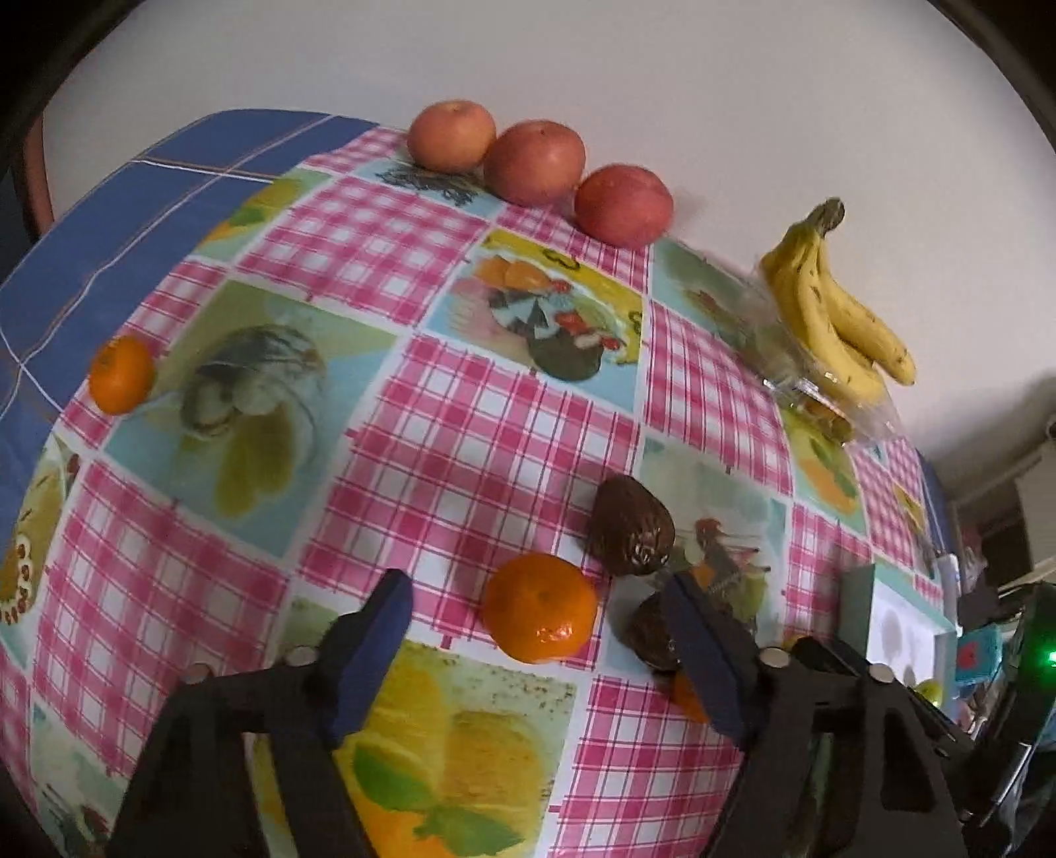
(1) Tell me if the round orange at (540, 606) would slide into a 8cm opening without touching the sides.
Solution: Yep
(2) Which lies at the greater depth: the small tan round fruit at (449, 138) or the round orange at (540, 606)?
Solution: The small tan round fruit
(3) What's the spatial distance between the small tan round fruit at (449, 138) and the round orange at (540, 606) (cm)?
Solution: 31.4cm
